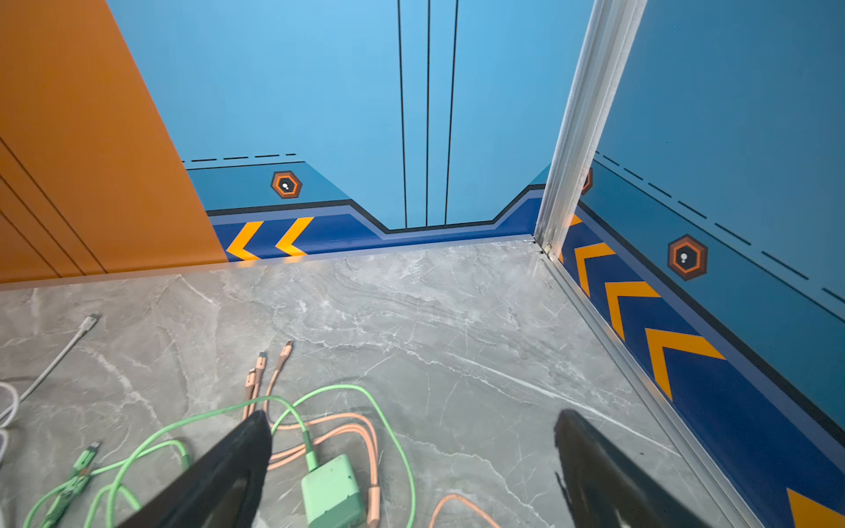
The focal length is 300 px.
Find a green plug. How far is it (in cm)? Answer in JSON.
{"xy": [330, 486], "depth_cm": 24.3}
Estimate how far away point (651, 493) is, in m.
0.06
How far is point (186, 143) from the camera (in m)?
0.42
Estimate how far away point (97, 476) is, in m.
0.27
